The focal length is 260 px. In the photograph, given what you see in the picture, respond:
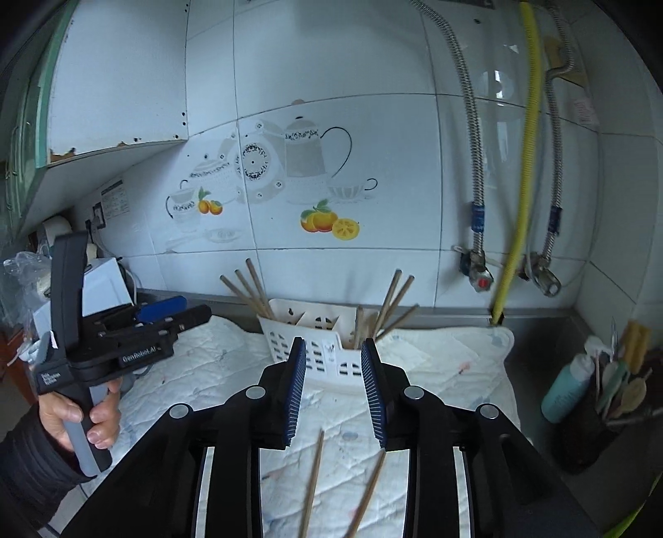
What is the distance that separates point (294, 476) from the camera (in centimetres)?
27.8

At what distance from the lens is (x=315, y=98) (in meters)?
0.323

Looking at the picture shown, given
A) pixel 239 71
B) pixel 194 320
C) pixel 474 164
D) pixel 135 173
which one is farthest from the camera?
pixel 135 173

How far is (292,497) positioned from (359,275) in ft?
1.220

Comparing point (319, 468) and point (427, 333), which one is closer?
point (319, 468)

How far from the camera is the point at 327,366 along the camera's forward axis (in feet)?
1.312

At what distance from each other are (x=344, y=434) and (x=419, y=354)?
20.0 cm

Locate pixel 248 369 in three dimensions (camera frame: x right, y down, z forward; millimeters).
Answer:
(-170, 181, 486)

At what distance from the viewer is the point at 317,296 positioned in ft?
1.598

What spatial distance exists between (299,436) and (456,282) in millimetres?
363

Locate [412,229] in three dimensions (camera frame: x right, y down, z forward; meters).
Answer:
(0.130, -0.083, 0.384)

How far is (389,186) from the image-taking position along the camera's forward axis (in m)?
0.363

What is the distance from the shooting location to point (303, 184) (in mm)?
394

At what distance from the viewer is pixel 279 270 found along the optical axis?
0.482 metres

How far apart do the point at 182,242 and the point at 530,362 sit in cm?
80.8

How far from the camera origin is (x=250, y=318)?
0.517 m

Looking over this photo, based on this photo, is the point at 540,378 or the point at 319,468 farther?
the point at 540,378
